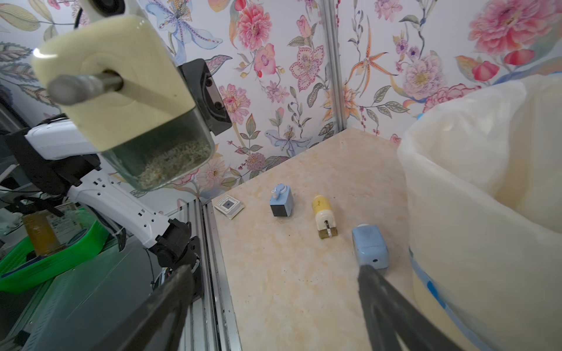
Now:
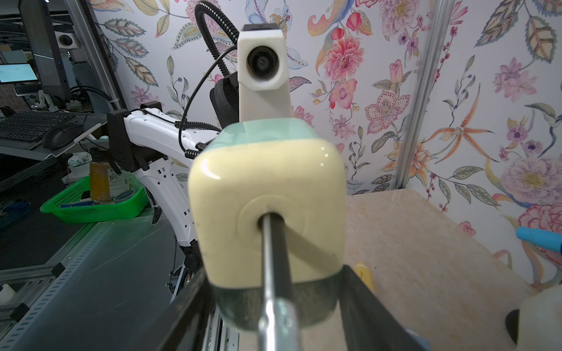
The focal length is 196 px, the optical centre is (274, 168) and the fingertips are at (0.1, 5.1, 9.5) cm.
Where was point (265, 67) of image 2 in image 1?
[111, 4]
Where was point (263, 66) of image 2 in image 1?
[108, 3]
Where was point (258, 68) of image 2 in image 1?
[104, 5]
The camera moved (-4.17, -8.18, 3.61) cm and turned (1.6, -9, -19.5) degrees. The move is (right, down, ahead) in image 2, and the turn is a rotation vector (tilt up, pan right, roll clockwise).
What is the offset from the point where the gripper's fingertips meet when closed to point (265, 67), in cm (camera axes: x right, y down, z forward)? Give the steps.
Match in image 1: (111, 4)
Lens distortion: small
Without the rotation = (111, 4) rotated by (-1.6, 9, 19.5) degrees = (214, -9)
Parallax in y = -9 - 67 = -76 px
Pixels from centre = -9 - 168 = -177 px
Depth = (focal length × move down - pixels from centre × move ahead) / parallax = (196 × (-8.18) - (-177) × 3.61) / (-76) = (-1603.28 - (-638.97)) / (-76) = -964.31 / (-76) = 12.7 cm
Right of the camera ≈ -0.6 cm
Down from the camera ≈ -6.0 cm
From the fingertips = (right, down, depth) - fingertips = (-0.6, -6.0, 12.7) - (0.1, 5.1, 9.5) = (-0.7, -11.1, 3.2) cm
If I closed now, would that point be between the fingertips? no
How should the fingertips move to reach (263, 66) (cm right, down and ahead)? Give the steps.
Match in image 1: (108, 3)
Lens distortion: small
Without the rotation = (108, 3) rotated by (-1.6, 9, 19.5) degrees = (212, -10)
Parallax in y = -10 - 66 = -76 px
Pixels from centre = -10 - 168 = -178 px
Depth = (focal length × move down - pixels from centre × move ahead) / parallax = (196 × (-8.18) - (-178) × 3.61) / (-76) = (-1603.28 - (-642.58)) / (-76) = -960.7 / (-76) = 12.6 cm
Right of the camera ≈ -0.7 cm
Down from the camera ≈ -6.1 cm
From the fingertips = (right, down, depth) - fingertips = (-0.7, -6.1, 12.6) - (0.1, 5.1, 9.5) = (-0.8, -11.2, 3.1) cm
If I closed now, would that point be between the fingertips? no
